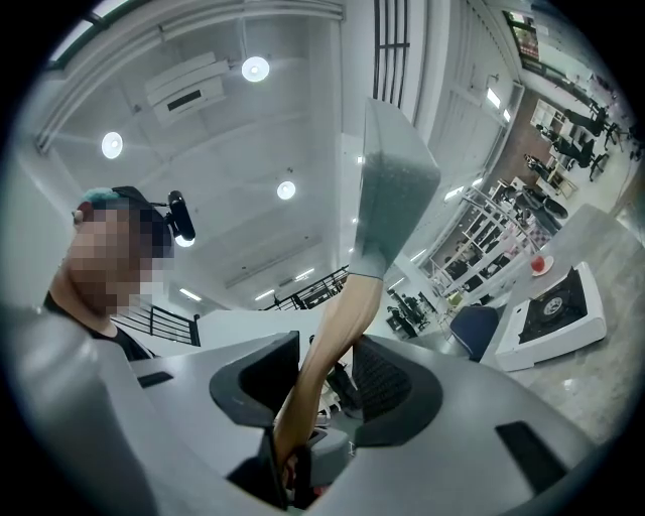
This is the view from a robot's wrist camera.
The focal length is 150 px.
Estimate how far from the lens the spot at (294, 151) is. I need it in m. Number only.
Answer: 3.88
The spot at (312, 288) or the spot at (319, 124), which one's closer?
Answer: spot at (319, 124)
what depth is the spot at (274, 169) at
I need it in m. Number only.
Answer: 4.02
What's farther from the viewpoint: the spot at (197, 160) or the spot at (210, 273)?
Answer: spot at (210, 273)
